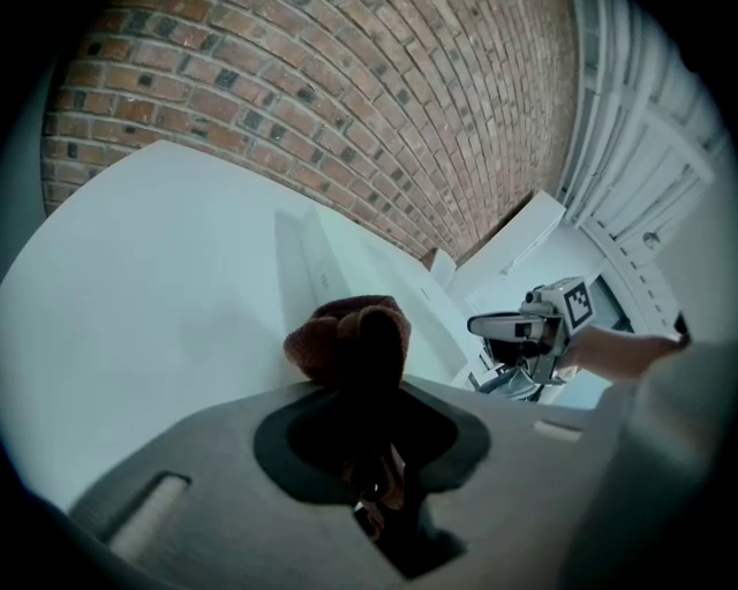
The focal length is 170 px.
the surface at (x=462, y=335) z-depth (centimetres) = 61
estimated depth of the surface at (x=512, y=364) (centimetres) = 23
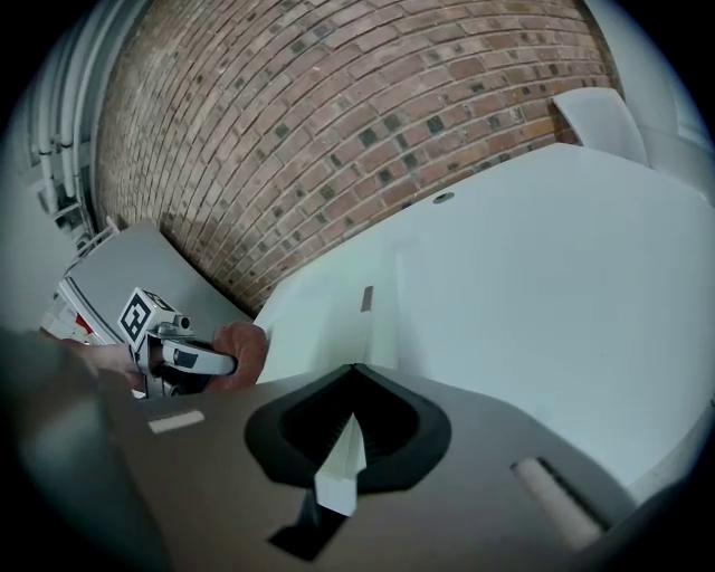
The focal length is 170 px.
the surface at (x=223, y=301) z-depth (centimetres) = 79
estimated depth of the surface at (x=274, y=175) (centimetres) = 46
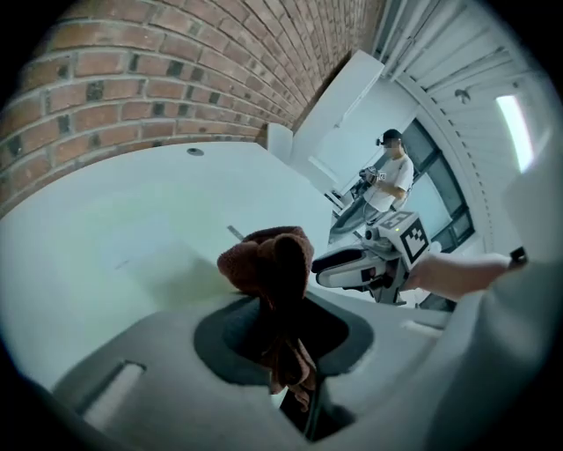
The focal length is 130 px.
the surface at (x=301, y=129) z-depth (centimetres) = 106
estimated depth of the surface at (x=399, y=215) (centimetres) = 18
